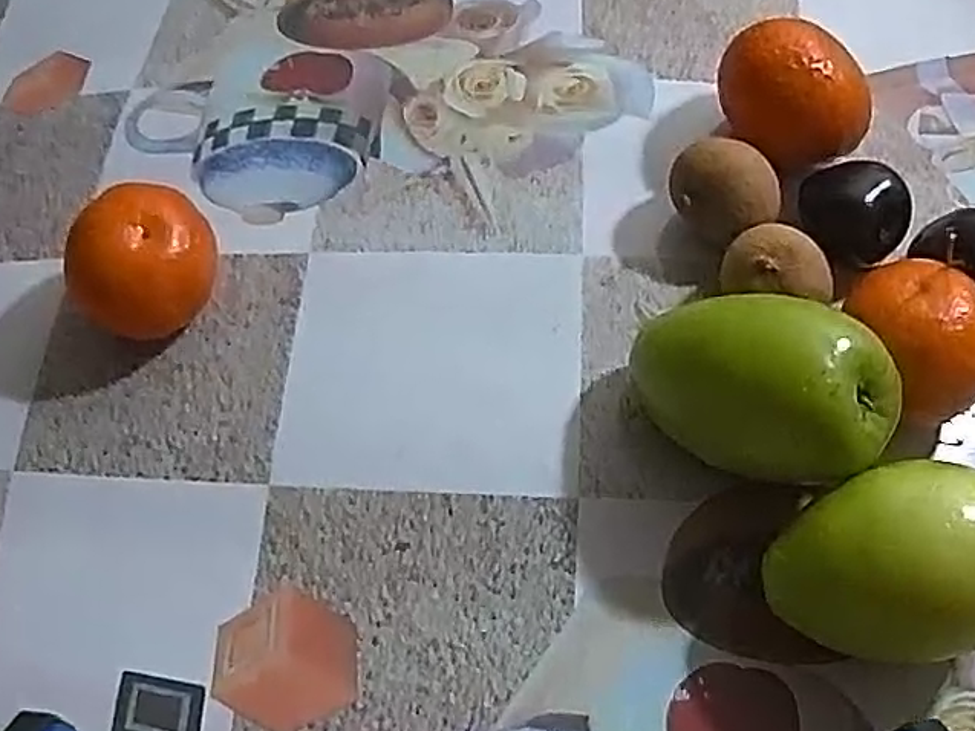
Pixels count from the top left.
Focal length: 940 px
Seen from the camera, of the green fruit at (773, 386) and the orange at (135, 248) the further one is the orange.
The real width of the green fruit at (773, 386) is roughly 35 mm.
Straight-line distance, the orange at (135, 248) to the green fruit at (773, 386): 138 mm.
